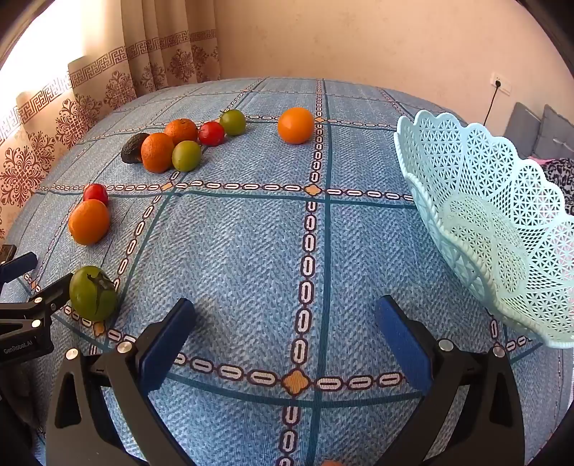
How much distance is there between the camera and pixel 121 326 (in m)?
0.10

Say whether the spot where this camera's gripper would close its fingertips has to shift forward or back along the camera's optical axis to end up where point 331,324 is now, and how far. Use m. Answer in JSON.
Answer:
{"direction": "back", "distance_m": 0.024}

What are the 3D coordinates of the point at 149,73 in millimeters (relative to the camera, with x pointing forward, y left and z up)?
(442, 421, 507)

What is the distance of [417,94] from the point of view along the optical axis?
0.80m

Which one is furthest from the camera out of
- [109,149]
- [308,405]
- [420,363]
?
[109,149]

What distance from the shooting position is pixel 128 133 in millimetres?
245

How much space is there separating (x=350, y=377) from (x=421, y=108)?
42.0 centimetres

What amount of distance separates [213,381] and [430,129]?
0.24 metres

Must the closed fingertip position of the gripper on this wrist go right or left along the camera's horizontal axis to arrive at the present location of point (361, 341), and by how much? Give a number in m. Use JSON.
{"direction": "right", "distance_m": 0.038}

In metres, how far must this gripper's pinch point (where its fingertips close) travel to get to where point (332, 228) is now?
0.05

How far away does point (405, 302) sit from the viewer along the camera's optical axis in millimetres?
108

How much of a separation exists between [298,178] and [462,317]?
15.6 cm

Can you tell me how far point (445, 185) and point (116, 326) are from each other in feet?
0.89

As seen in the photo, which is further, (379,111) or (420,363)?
(379,111)

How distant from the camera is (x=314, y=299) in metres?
0.11

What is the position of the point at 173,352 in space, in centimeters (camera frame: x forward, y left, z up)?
(7.7, 4.8, -5.0)

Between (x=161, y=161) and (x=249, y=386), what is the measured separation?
190mm

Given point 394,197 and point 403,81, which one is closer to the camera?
point 394,197

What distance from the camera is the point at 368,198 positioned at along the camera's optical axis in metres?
0.16

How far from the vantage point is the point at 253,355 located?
0.314ft

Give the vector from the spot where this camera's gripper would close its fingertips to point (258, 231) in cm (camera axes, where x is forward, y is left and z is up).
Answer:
(1.1, 1.8, 4.0)

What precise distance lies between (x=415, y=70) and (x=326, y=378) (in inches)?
48.96

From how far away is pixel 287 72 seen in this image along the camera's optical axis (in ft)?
2.86

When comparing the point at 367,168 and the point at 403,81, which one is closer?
the point at 367,168

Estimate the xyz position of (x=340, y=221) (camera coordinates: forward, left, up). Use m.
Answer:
(0.144, -0.037, 0.010)

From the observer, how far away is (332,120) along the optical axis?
23.6 centimetres

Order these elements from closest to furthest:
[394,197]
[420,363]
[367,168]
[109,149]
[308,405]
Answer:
1. [420,363]
2. [308,405]
3. [394,197]
4. [367,168]
5. [109,149]
